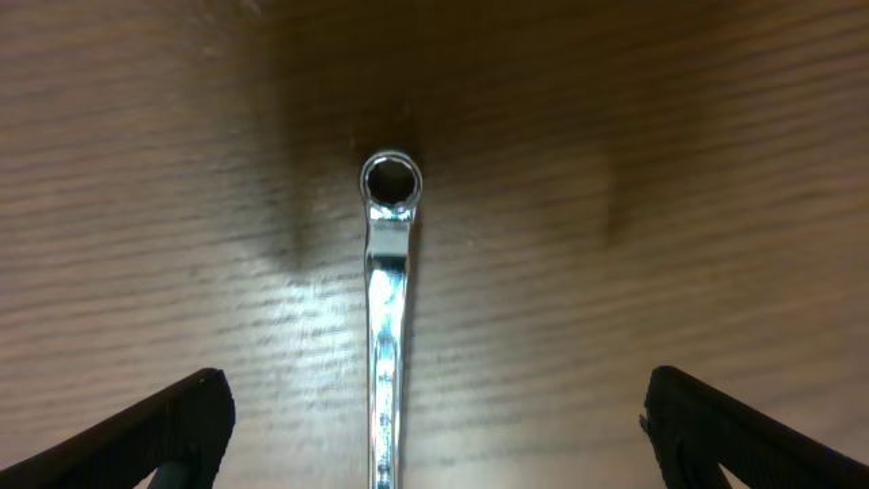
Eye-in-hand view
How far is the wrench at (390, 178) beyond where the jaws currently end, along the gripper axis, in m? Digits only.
0.037
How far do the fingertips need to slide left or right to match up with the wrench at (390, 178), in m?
left: 0.010
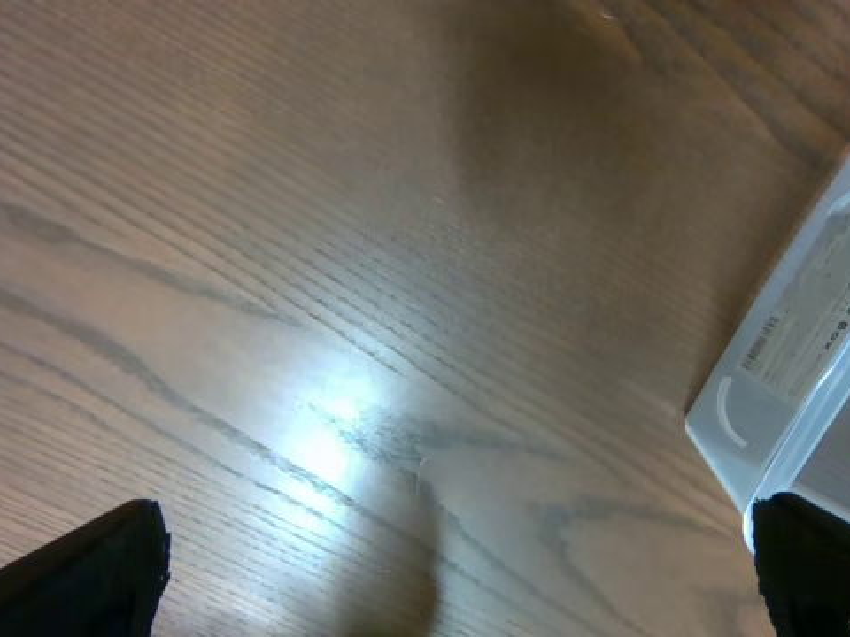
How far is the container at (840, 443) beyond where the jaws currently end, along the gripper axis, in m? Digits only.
0.169
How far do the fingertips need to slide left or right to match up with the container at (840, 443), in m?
right: 0.188
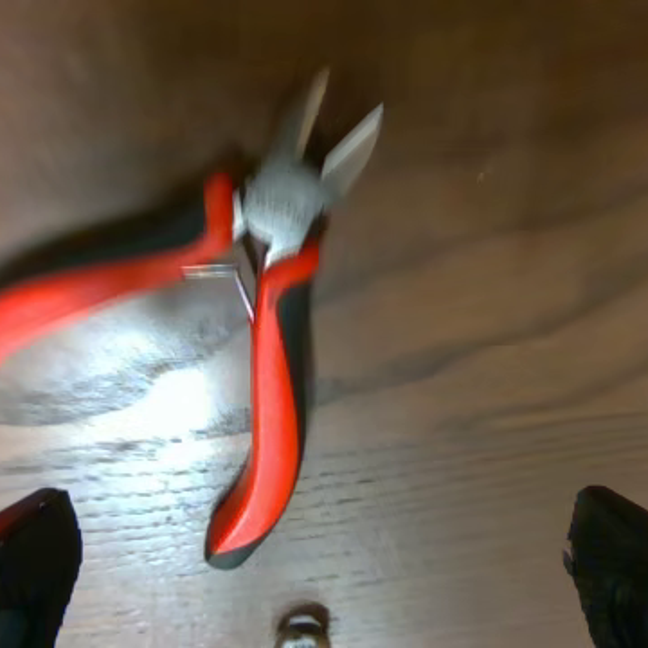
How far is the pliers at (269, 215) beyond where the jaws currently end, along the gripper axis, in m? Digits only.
0.040
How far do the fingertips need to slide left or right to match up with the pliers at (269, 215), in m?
left: 0.009
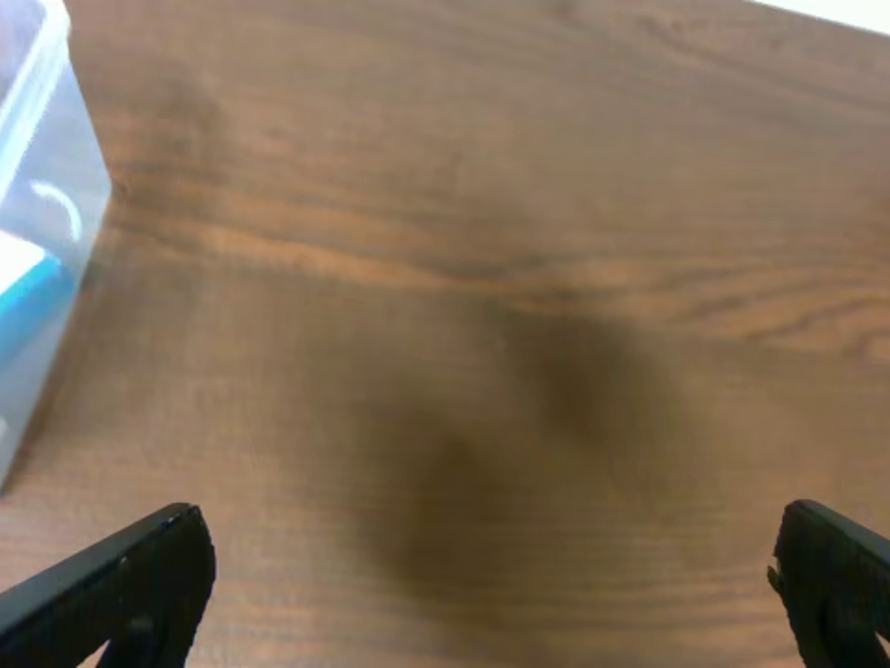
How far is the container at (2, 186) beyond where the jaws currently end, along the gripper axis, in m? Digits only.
0.120
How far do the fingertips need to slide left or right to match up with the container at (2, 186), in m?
left: 0.155
